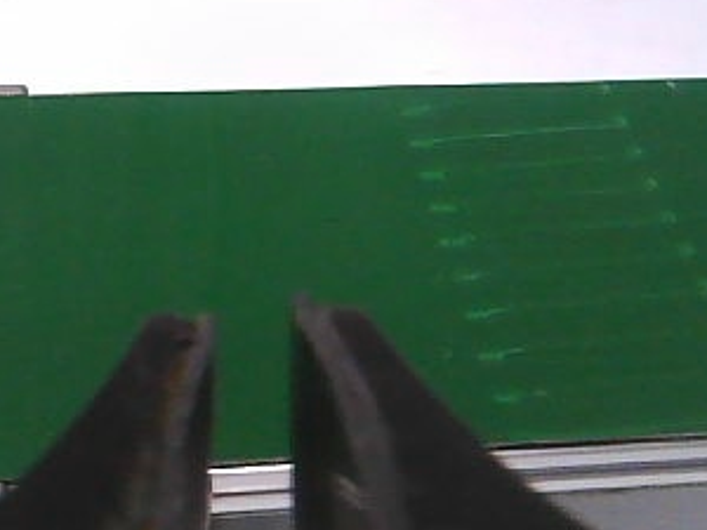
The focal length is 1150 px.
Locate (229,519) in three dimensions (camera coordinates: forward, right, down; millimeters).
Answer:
(341, -36, 72)

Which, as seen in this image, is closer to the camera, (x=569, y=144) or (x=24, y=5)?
(x=569, y=144)

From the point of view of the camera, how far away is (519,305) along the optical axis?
357 millimetres

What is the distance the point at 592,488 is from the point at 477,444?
0.850ft

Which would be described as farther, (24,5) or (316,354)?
(24,5)

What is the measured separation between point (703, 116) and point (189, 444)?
0.36 metres

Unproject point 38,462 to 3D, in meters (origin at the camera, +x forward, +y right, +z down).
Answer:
(0.086, -0.023, 0.015)

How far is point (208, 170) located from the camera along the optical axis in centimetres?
37.8

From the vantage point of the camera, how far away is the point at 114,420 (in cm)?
9.2

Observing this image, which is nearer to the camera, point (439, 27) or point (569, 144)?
point (569, 144)

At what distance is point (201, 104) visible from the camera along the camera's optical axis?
0.40m

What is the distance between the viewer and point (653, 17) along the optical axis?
58.3 centimetres

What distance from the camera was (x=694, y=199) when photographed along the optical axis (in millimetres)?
397

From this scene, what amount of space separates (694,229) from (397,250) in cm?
9.8

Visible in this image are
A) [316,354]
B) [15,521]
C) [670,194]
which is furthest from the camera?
[670,194]

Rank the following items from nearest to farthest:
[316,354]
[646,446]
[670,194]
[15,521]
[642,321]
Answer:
[15,521] < [316,354] < [646,446] < [642,321] < [670,194]

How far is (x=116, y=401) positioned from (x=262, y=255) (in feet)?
0.86

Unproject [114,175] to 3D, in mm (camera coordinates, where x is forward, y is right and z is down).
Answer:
(372, -78, -29)

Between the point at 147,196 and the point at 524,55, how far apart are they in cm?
24.7

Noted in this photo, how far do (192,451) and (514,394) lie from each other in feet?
0.80

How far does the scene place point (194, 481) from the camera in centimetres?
10.5

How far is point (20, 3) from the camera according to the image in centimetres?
53.2

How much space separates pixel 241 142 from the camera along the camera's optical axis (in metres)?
0.39
